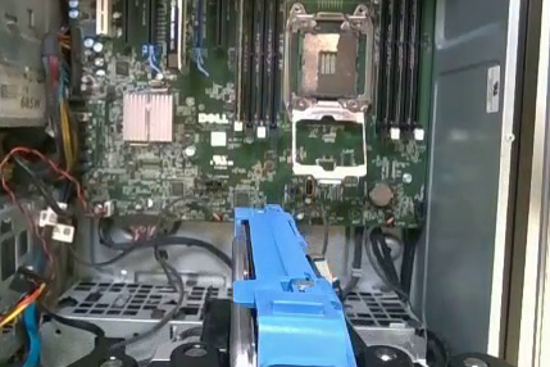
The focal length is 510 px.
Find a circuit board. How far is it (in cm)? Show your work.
Pixel: (198, 89)
Edges: (77, 41), (430, 53)
Apparent span = sqrt((430 - 77)^2 + (53 - 41)^2) = 353 px
Real span: about 31.3 cm
Depth = focal length * real span / apparent span = 510 * 31.3 / 353 = 45.2 cm
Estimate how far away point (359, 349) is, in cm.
11.2
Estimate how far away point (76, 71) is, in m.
0.44
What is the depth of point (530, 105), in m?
0.31
